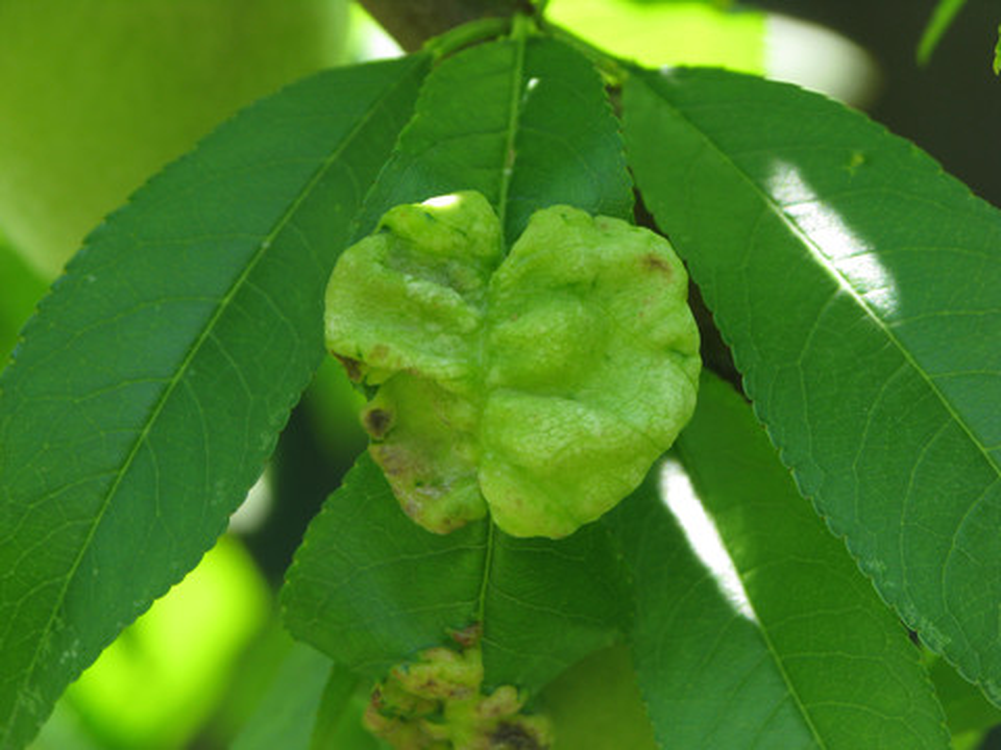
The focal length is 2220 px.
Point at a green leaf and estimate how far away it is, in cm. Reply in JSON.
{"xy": [447, 588], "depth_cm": 23.4}
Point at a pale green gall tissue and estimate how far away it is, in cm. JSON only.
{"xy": [514, 359], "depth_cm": 21.1}
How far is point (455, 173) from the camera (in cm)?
23.2
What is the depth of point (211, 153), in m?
0.26
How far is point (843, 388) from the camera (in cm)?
22.9
